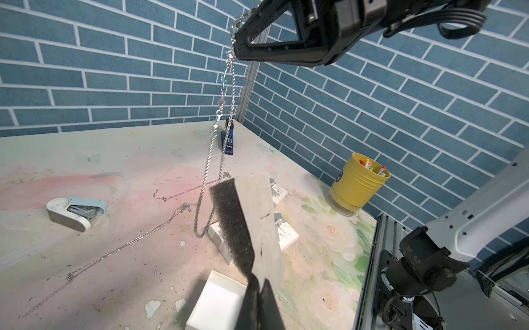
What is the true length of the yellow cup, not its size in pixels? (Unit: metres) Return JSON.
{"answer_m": 0.186}
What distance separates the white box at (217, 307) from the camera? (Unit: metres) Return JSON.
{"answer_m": 0.274}
